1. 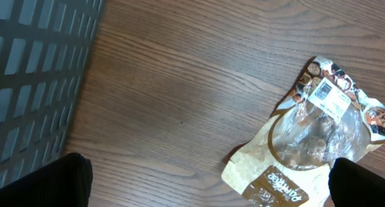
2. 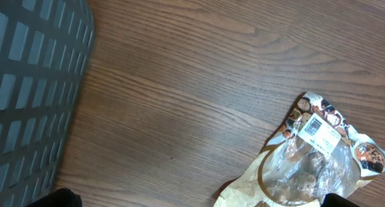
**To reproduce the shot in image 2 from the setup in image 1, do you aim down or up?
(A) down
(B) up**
(B)

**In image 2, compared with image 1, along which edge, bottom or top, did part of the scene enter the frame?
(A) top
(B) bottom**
(A)

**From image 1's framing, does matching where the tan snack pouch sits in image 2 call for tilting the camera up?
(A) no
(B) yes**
(B)

